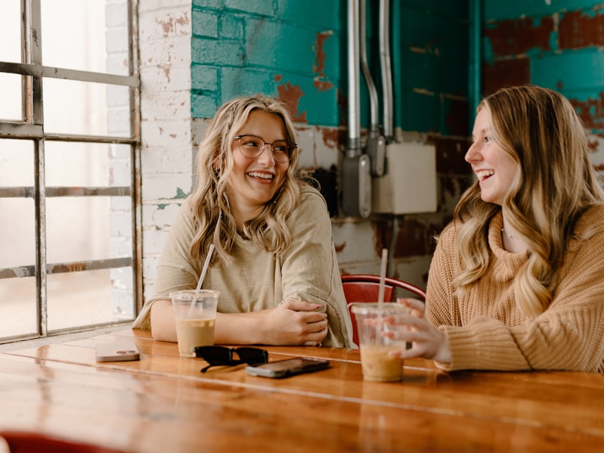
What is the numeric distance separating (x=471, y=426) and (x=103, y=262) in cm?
167

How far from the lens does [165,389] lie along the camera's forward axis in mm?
1492

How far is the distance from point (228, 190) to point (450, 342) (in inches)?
37.1

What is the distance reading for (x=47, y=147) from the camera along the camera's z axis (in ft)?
7.99

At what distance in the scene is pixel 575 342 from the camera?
1657 mm

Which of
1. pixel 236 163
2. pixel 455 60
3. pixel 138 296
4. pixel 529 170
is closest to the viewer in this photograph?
pixel 529 170

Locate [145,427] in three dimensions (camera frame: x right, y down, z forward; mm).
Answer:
(-242, 311, 1246)

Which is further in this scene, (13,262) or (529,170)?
(13,262)

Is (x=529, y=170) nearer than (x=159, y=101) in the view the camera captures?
Yes

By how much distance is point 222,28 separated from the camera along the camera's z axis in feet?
8.59

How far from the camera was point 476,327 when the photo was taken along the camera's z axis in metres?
1.63

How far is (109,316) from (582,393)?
1.67 metres

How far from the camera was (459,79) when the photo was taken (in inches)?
144

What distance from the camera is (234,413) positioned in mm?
1325

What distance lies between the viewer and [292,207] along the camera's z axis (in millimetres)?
2248

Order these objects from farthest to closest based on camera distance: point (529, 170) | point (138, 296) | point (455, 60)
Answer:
point (455, 60), point (138, 296), point (529, 170)

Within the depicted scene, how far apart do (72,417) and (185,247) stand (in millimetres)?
943

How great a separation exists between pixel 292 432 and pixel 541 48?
2643 mm

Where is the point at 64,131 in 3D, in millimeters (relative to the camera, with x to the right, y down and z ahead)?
(-739, -294, 2493)

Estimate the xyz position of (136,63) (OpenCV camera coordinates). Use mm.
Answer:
(-549, -541, 2659)

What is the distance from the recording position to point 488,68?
3590 mm

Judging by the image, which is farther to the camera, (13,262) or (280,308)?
(13,262)

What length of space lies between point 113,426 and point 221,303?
0.94 m
